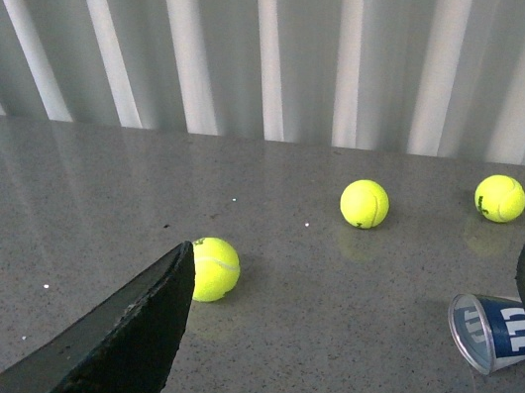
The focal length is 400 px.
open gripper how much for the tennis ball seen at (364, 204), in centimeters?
About 6.6 centimeters, judging by the image.
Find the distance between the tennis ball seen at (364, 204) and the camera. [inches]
Somewhere near 20.7 inches.
